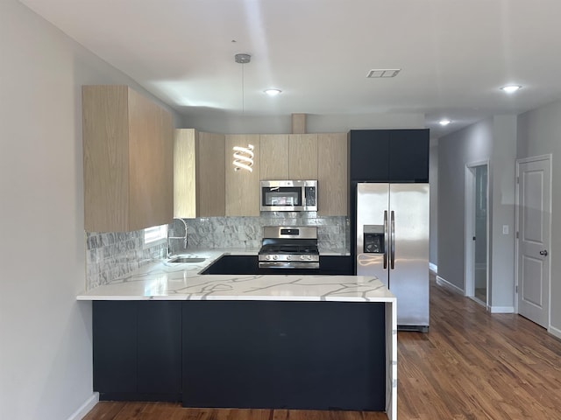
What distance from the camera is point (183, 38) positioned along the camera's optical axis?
2.72m

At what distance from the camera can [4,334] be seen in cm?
212

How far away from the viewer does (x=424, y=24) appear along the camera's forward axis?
250 centimetres

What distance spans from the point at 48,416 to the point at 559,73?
4.56 m

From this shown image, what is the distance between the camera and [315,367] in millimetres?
2947

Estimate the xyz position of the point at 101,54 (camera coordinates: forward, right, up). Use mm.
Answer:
(3059, -1317, 1143)

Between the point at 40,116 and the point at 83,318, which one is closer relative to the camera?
the point at 40,116

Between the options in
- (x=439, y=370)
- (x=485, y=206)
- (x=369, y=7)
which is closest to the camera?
(x=369, y=7)

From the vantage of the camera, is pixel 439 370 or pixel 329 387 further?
pixel 439 370

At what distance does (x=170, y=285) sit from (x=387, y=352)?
63.8 inches

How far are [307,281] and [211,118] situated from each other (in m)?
3.10

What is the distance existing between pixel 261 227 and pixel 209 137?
1.35 meters

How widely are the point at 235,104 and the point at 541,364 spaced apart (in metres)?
3.99

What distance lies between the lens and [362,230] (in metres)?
4.69

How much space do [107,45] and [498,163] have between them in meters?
4.78

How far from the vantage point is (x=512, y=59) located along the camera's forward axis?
3.16 meters

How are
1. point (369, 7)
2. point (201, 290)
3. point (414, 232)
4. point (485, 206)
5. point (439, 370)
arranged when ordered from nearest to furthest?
point (369, 7), point (201, 290), point (439, 370), point (414, 232), point (485, 206)

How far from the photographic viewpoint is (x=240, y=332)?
2973mm

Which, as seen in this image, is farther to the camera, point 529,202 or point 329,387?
point 529,202

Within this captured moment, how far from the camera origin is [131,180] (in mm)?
2879

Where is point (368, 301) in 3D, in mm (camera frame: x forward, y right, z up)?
(2693, 570, -593)

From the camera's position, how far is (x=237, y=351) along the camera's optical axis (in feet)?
9.77

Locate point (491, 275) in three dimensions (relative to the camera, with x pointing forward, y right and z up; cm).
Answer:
(543, 275, -85)
